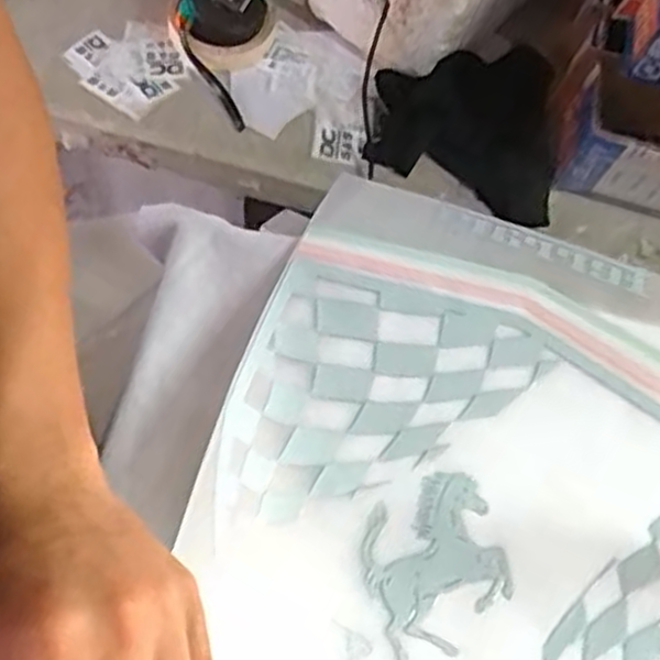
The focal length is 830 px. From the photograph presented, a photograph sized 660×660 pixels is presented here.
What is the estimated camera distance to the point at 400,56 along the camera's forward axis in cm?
71.7

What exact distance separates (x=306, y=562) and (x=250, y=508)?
3.7 centimetres

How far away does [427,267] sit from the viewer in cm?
50.8

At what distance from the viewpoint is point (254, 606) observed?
0.391 metres

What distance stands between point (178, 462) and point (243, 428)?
0.058 metres

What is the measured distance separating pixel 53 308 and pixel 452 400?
22.8 centimetres

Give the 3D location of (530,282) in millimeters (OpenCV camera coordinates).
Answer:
(117, -29, 513)

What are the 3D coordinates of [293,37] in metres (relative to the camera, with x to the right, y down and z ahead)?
(-0.033, -0.260, 0.731)

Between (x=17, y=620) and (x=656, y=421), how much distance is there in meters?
0.363

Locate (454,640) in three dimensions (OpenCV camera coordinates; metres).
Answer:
(0.058, 0.149, 0.419)

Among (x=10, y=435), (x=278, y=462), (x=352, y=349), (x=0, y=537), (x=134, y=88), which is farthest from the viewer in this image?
(x=134, y=88)

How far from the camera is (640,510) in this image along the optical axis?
467mm

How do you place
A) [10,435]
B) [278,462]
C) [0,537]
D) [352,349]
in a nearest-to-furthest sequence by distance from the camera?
[0,537] → [10,435] → [278,462] → [352,349]

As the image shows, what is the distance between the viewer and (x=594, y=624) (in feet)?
1.427

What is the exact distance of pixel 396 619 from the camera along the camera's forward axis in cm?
41.7

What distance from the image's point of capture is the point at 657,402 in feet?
1.626

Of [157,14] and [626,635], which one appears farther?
[157,14]

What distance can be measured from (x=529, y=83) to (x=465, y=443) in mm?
411

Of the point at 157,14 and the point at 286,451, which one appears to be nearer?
the point at 286,451

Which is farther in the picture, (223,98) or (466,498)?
(223,98)

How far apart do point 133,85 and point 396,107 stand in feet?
0.729

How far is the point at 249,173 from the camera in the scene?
0.676 m

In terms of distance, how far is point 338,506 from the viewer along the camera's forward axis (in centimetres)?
42.9
